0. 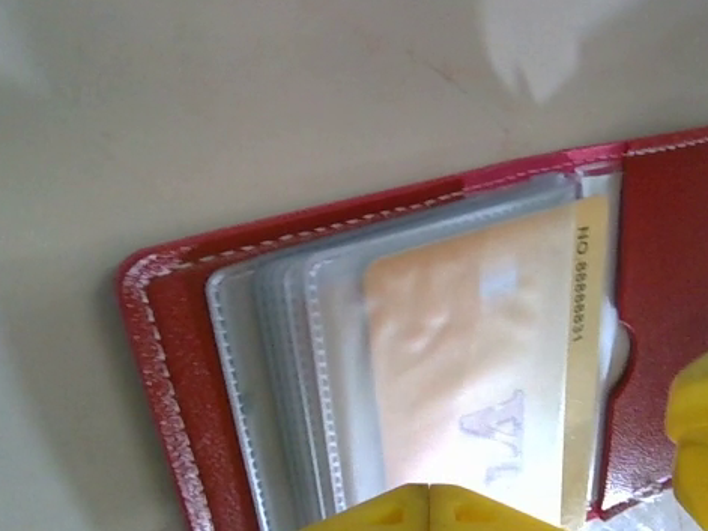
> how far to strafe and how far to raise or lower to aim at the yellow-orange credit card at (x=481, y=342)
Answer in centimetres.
0.9 centimetres right and 1.9 centimetres up
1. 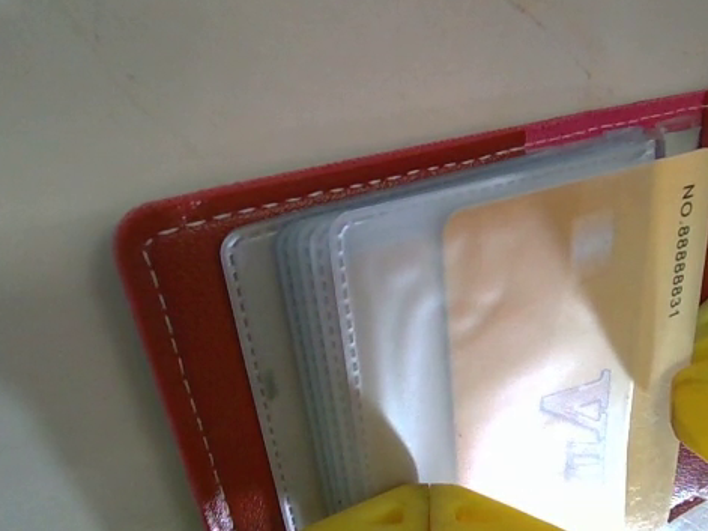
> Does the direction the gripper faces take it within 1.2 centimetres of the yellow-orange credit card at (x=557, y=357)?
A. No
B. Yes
A. No
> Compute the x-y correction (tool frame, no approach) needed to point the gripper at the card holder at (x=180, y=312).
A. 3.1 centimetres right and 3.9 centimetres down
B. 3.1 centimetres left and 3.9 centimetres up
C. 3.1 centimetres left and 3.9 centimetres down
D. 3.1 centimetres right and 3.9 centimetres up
B. 3.1 centimetres left and 3.9 centimetres up
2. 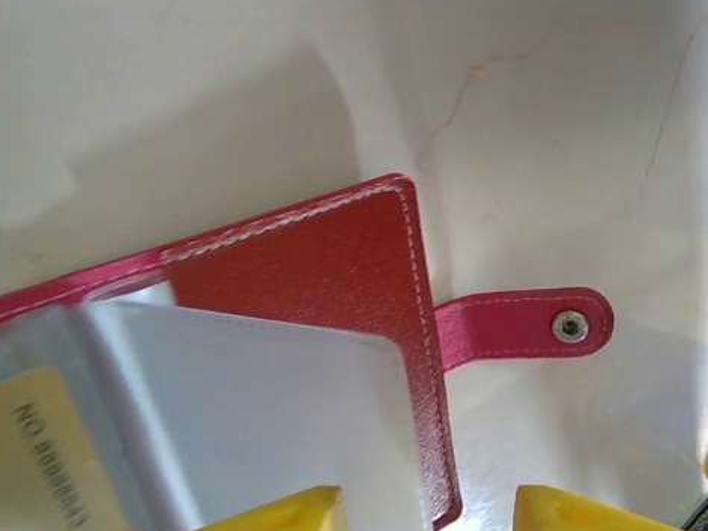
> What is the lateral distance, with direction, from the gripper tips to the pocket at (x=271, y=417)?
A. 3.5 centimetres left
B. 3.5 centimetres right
A. 3.5 centimetres left
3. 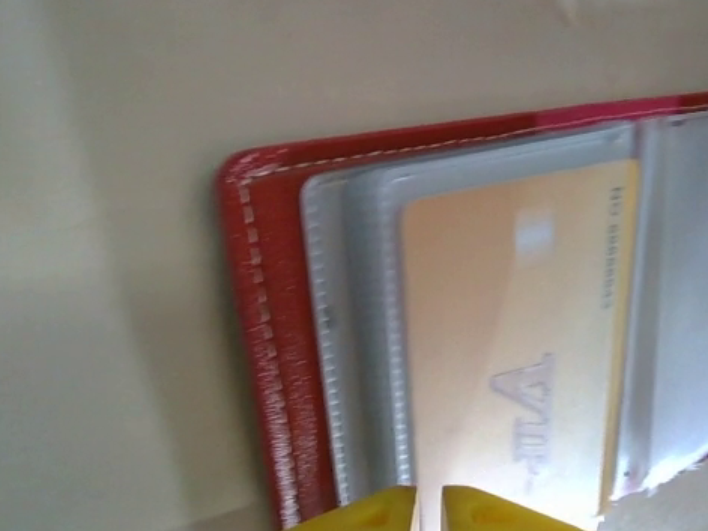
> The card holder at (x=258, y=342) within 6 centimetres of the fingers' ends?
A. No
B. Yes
B. Yes
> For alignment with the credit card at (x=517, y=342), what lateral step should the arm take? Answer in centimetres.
1.6 centimetres right
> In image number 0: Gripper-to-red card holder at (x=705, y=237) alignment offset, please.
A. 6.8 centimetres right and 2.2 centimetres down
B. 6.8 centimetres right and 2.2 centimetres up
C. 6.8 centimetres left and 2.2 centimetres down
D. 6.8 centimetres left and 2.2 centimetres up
B. 6.8 centimetres right and 2.2 centimetres up
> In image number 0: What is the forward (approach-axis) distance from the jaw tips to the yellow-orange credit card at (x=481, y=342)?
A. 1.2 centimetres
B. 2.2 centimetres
B. 2.2 centimetres
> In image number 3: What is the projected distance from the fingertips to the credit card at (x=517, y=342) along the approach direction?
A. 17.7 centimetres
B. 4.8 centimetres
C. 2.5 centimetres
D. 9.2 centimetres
C. 2.5 centimetres
